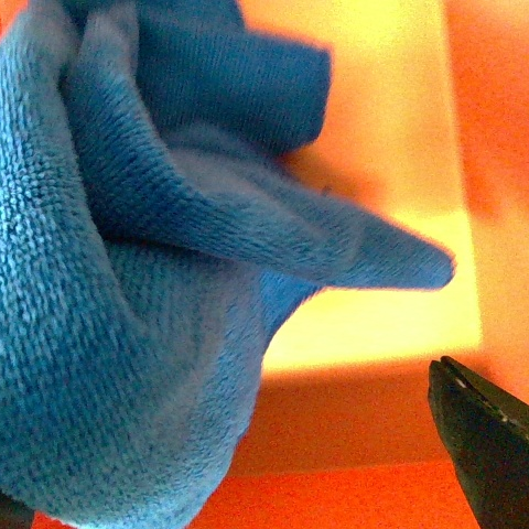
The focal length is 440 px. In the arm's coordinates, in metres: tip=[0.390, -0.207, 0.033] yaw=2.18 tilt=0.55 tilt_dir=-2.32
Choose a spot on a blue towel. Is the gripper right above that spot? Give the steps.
Blue towel: at (94, 277)
Spot straight below the gripper: (247, 318)
Offset right in the image ≈ -0.021 m
Offset up in the image ≈ 0.021 m
Image right, in the arm's axes = (cos(yaw), sin(yaw)) = (cos(2.18), sin(2.18)) = (-0.572, 0.820)
Image up, in the arm's axes = (-sin(yaw), cos(yaw)) = (-0.820, -0.572)
Move = offset right * image right + offset up * image up = -0.021 * (-0.572, 0.820) + 0.021 * (-0.820, -0.572) = (-0.005, -0.029) m
Goal = tip + move = (0.390, -0.207) + (-0.005, -0.029) = (0.385, -0.236) m
Distance to move = sqrt((-0.005)^2 + (-0.029)^2) = 0.029 m
Lined up (within 0.02 m)? 0.029 >= 0.02, so no
